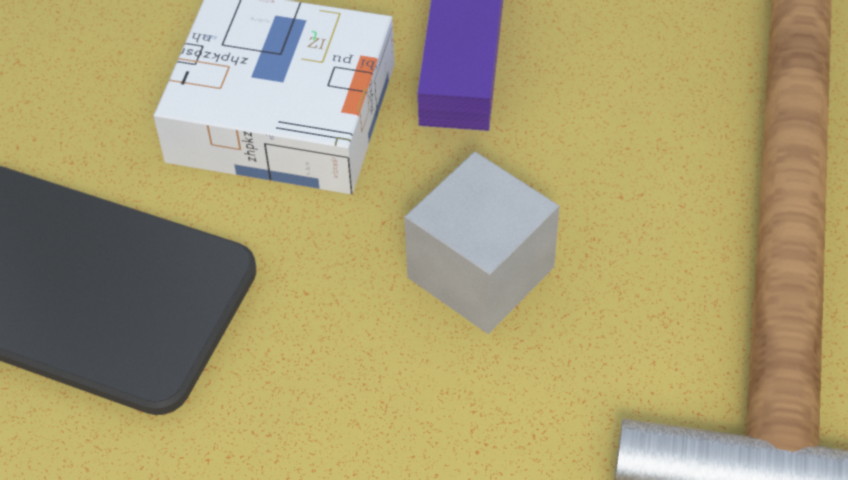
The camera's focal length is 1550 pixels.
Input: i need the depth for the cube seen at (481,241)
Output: around 552 mm
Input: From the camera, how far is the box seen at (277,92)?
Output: around 608 mm
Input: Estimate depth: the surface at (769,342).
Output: around 544 mm
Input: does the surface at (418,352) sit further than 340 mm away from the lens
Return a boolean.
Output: true
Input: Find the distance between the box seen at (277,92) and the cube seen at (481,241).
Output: around 112 mm
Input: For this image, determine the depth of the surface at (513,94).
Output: around 645 mm
